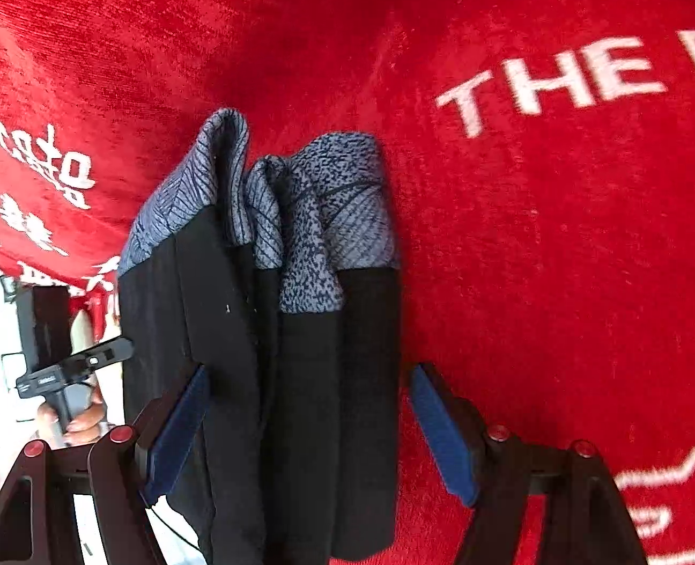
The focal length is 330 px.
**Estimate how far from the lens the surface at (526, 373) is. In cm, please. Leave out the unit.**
9.8

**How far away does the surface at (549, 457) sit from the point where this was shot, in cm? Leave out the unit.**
6.8

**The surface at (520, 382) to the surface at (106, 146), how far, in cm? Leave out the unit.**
28.9

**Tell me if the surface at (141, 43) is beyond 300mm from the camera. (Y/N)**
N

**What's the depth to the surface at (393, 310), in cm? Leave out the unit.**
12.7

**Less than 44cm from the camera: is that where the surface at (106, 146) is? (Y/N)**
Y

